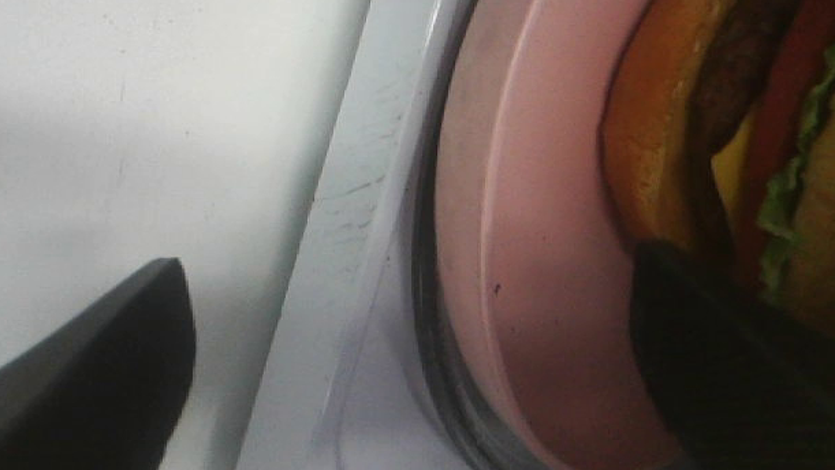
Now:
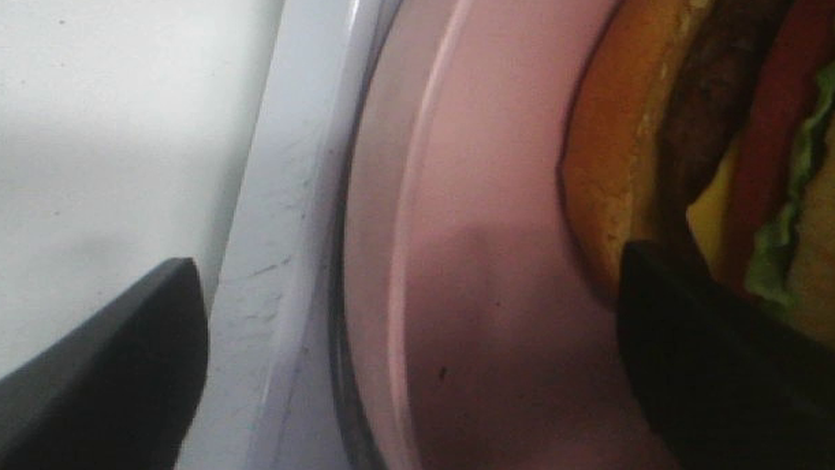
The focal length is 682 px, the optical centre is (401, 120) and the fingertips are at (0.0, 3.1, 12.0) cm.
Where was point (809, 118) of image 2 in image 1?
[817, 85]
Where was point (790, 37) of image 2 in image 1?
[804, 22]
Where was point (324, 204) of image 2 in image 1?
[413, 135]
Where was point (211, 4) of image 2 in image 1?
out of view
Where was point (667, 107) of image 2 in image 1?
[698, 76]
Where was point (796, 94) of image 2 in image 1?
[806, 67]
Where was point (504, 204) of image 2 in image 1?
[556, 155]
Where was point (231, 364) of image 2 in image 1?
[327, 264]
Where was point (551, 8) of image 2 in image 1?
out of view
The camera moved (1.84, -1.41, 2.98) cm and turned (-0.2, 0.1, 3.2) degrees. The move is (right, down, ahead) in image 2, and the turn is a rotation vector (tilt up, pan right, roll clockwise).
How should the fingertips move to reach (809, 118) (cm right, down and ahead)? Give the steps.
Match in image 1: (817, 85)
Lens distortion: small
Corrected for the turn = (817, 85) rotated by (0.2, -0.1, -3.2) degrees = (813, 60)
Parallax in y = 60 - 118 = -58 px
Pixels from centre = 60 - 120 = -60 px
Depth = (focal length * move down - pixels from centre * move ahead) / parallax = (682 * (-1.41) - (-60) * 2.98) / (-58) = (-961.62 - (-178.8)) / (-58) = -782.82 / (-58) = 13.5 cm
Right of the camera = (x - centre x) * depth / focal length = (809 - 401) * 13.5 / 682 = 8.1 cm
Down from the camera = (y - centre y) * depth / focal length = (118 - 120) * 13.5 / 682 = 0.0 cm
Offset = (right, down, depth) - fingertips = (8.1, 0.0, 13.5) - (0.0, 3.1, 12.0) = (8.1, -3.1, 1.5) cm
Would the fingertips close on that exact spot? no
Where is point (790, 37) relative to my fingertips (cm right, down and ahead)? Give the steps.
Match in image 1: (804, 22)
Lens distortion: small
Corrected for the turn = (804, 22) rotated by (0.2, -0.1, -3.2) degrees = (796, -3)
Parallax in y = -3 - 37 = -40 px
Pixels from centre = -3 - 120 = -123 px
Depth = (focal length * move down - pixels from centre * move ahead) / parallax = (682 * (-1.41) - (-123) * 2.98) / (-40) = (-961.62 - (-366.54)) / (-40) = -595.08 / (-40) = 14.9 cm
Right of the camera = (x - centre x) * depth / focal length = (790 - 401) * 14.9 / 682 = 8.5 cm
Down from the camera = (y - centre y) * depth / focal length = (37 - 120) * 14.9 / 682 = -1.8 cm
Offset = (right, down, depth) - fingertips = (8.5, -1.8, 14.9) - (0.0, 3.1, 12.0) = (8.5, -4.9, 2.9) cm
Would the fingertips close on that exact spot? no
